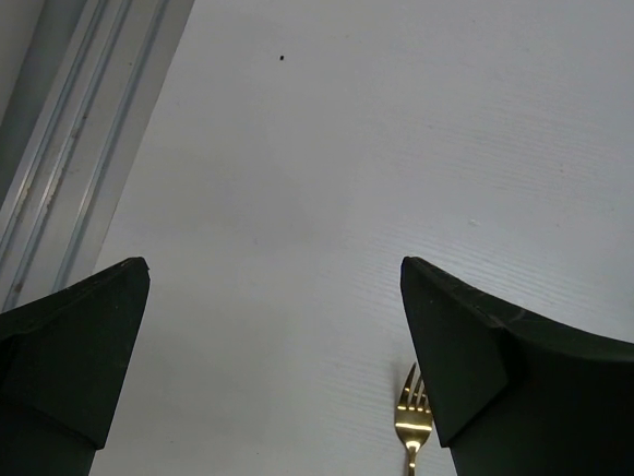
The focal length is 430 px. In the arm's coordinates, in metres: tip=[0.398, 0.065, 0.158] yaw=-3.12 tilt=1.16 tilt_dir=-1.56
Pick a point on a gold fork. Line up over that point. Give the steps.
Gold fork: pixel (411, 425)
Where the gripper would land: (276, 301)
Offset right in the image ≈ 0.086 m
Offset up in the image ≈ -0.078 m
Image right, in the arm's axes = (cos(yaw), sin(yaw)) = (cos(-3.12), sin(-3.12)) = (-1.000, -0.022)
Image up, in the arm's axes = (-sin(yaw), cos(yaw)) = (0.022, -1.000)
Move = offset right × image right + offset up × image up = 0.086 × (-1.000, -0.022) + (-0.078) × (0.022, -1.000) = (-0.088, 0.076) m
New position = tip + move = (0.398, 0.065) + (-0.088, 0.076) = (0.310, 0.141) m
Length of the move = √((-0.088)² + 0.076²) = 0.116 m
Lined up already (within 0.02 m)? 0.116 ≥ 0.02, so no
